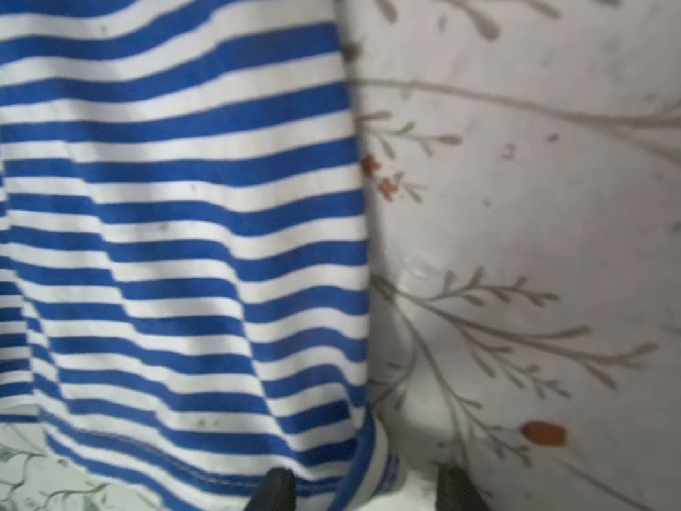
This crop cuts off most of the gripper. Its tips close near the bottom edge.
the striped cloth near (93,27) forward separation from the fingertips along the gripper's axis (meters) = 0.043
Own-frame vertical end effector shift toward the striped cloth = up
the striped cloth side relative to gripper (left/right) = left
